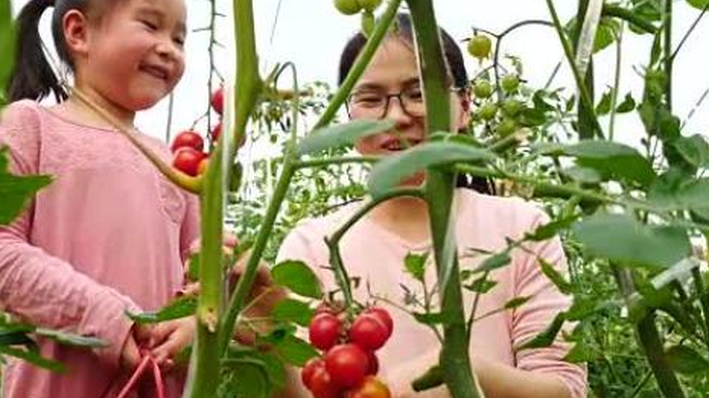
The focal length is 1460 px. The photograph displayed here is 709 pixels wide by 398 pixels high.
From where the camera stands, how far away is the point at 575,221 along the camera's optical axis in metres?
0.55

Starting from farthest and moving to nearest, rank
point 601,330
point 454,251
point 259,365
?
point 601,330 → point 259,365 → point 454,251

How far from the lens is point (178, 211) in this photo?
1797 millimetres

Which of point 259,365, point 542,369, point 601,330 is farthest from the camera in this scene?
point 601,330

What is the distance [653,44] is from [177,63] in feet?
2.99

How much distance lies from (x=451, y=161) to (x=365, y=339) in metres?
0.38

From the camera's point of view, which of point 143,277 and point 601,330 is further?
point 601,330

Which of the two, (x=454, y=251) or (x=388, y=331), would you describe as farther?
(x=388, y=331)

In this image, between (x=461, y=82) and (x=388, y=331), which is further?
(x=461, y=82)

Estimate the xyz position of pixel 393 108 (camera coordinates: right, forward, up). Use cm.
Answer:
(4, 156, 10)

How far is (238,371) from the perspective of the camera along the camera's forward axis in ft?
3.09

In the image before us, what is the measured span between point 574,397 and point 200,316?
0.81 meters

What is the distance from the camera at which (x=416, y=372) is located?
123 centimetres

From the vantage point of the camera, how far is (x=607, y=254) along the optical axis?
0.47m

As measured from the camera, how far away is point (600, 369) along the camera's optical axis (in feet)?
8.21

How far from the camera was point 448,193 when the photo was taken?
0.72 metres

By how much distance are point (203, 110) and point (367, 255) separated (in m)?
0.43

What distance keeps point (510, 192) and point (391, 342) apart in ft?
1.75

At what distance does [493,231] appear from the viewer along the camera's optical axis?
157 cm

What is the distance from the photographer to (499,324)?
4.95 feet

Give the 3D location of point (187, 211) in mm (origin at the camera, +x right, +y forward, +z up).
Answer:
(-209, 1829, -16)

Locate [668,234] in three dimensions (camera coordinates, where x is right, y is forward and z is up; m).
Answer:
(0.11, 0.50, -0.01)
